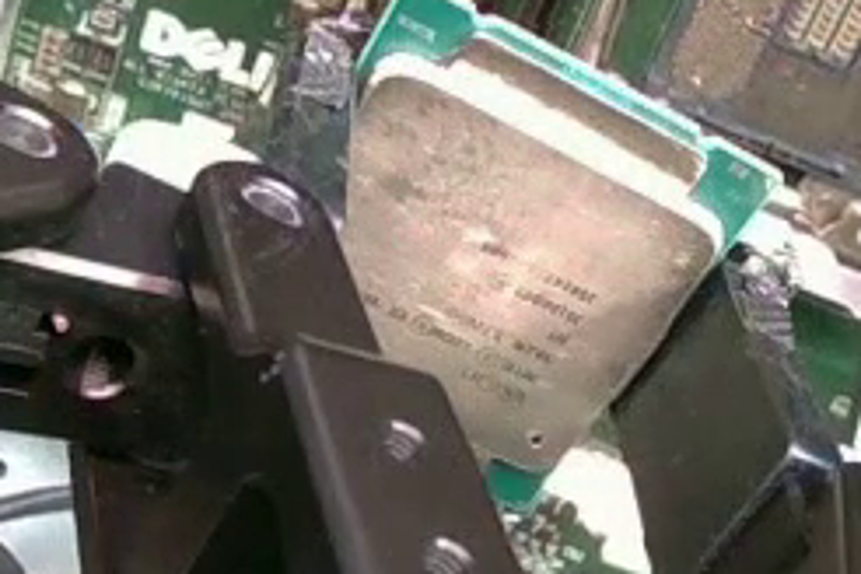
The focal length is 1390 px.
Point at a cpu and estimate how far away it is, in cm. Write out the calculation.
Location: (533, 246)
Endpoints: (351, 114), (656, 349)
Size in the image = √((656 − 351)² + (349 − 114)²) = 385 px
Real size ≈ 4.3 cm
Distance from the camera = focal length × real size ÷ size in the image = 1390 × 4.3 ÷ 385 = 15.5 cm
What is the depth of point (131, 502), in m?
0.115
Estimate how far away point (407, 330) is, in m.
0.157
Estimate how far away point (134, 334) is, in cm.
11.0
